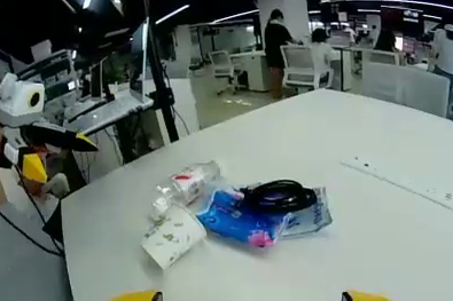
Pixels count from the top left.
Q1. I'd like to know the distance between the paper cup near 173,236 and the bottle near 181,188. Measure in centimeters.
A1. 12.5 cm

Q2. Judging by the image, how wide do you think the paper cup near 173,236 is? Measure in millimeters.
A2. 55 mm

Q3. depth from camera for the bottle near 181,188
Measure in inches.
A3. 16.4 in

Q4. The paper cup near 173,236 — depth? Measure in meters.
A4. 0.309 m

